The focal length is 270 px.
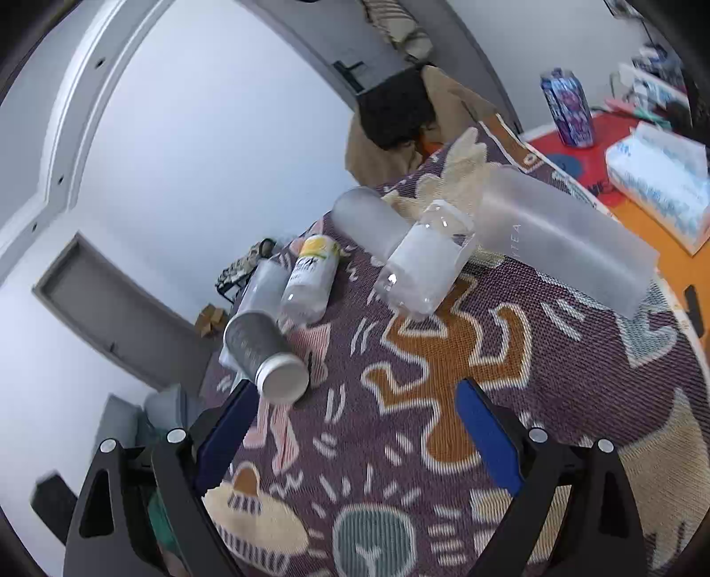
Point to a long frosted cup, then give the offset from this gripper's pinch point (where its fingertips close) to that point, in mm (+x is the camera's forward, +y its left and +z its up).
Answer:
[564,247], offset (27, -156, 79)

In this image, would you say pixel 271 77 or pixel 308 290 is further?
pixel 271 77

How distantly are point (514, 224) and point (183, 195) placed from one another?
2.144 m

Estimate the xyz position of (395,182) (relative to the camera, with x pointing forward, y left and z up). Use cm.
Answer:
(43.3, -7.0, 21.0)

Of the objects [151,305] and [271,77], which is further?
[151,305]

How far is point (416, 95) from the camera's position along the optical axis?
62.2cm

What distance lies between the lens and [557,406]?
0.141 m

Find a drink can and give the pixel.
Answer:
[568, 109]

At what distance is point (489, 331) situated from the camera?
0.213 m

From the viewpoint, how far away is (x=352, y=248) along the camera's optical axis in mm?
448

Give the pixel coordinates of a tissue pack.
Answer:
(661, 187)

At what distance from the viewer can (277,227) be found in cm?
187.1

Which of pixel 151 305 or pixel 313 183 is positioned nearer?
pixel 313 183

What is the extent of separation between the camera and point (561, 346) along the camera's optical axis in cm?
16.2

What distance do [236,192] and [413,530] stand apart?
6.486 ft

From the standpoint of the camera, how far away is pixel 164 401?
1.368 metres

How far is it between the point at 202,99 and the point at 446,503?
2.012m

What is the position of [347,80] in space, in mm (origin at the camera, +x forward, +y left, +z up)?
(1142, 40, 1248)

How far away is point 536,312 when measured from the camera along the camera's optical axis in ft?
0.627

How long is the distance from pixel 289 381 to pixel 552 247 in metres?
0.294
